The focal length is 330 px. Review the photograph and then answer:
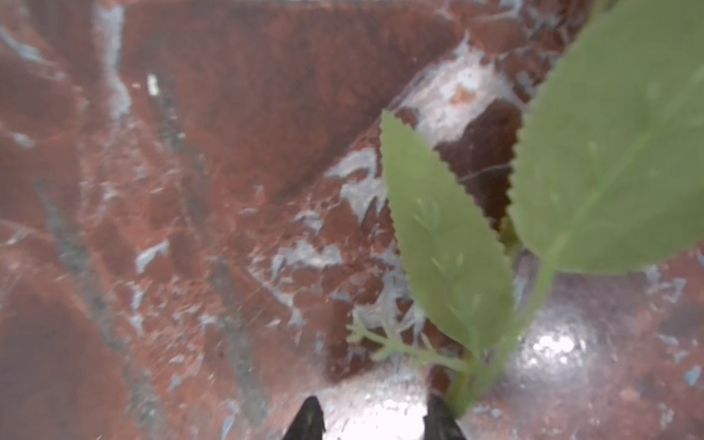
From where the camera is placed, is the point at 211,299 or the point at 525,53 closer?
the point at 525,53

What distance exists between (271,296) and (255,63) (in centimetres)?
6.4

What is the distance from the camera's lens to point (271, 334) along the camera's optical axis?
107 millimetres

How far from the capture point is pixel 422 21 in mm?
85

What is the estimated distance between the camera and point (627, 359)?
0.087 m

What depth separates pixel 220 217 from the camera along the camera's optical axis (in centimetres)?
10.5

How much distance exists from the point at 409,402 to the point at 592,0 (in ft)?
0.366

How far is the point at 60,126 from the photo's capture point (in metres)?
0.111

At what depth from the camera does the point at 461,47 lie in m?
0.084

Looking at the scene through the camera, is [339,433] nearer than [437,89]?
No

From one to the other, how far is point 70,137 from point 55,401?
0.092 meters

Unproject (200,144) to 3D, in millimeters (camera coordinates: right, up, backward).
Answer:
(-45, 21, -102)

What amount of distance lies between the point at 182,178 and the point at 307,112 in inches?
1.73

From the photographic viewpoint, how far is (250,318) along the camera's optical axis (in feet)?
0.354

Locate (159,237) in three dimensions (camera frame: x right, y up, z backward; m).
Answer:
(-0.061, -0.005, -0.110)

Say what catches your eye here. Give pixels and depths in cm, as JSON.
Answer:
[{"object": "thin leafy stem", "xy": [466, 385], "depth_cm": 9.7}]

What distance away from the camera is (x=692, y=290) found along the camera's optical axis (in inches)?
3.22
